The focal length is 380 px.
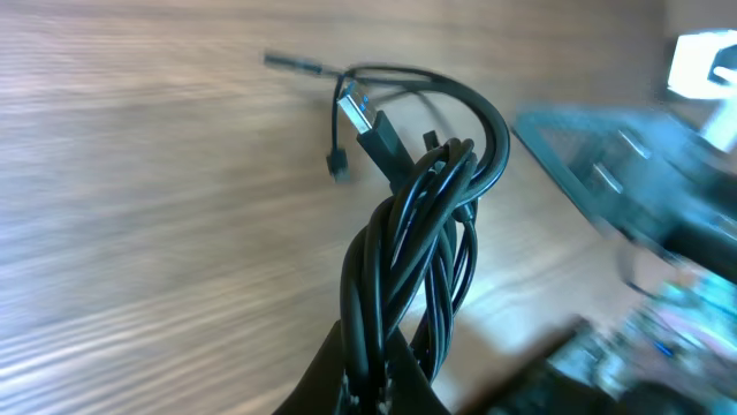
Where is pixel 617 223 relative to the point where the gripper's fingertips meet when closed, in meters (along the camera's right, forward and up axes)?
(0.141, 0.113, 0.026)

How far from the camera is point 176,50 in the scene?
24.3 cm

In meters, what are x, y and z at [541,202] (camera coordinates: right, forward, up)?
(0.216, 0.467, 0.008)

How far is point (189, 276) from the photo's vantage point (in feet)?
0.822

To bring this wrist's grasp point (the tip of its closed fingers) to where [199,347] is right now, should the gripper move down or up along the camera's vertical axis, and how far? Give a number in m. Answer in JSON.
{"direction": "down", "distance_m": 0.062}

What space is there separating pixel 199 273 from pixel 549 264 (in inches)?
16.38

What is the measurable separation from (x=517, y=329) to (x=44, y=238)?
0.452 meters

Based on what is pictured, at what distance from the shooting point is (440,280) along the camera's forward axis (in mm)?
117

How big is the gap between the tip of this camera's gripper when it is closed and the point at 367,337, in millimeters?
14

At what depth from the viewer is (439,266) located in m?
0.117

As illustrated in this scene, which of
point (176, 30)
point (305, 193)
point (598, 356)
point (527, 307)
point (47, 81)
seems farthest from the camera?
point (598, 356)

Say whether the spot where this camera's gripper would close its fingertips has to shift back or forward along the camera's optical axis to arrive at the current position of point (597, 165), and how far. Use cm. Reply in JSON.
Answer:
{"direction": "forward", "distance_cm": 11.2}

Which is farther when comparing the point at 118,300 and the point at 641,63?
the point at 641,63

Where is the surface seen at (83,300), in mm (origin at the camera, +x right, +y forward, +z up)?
(-170, 220, -54)

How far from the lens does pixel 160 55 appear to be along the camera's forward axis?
0.238 metres

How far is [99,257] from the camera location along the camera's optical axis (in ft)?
0.732

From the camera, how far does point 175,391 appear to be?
0.247m

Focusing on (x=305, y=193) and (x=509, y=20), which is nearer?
(x=305, y=193)

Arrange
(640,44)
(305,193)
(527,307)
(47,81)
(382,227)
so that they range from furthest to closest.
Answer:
(640,44) > (527,307) > (305,193) > (47,81) > (382,227)

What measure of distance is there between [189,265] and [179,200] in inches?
1.75

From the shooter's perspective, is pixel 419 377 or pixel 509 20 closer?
pixel 419 377

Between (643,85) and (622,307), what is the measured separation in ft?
1.204

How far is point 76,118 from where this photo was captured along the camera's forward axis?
0.216 meters

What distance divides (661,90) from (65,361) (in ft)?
2.881

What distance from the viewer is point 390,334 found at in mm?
83

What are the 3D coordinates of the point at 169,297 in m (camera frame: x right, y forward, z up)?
(-0.131, 0.244, -0.059)

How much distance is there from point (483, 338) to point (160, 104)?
37.8cm
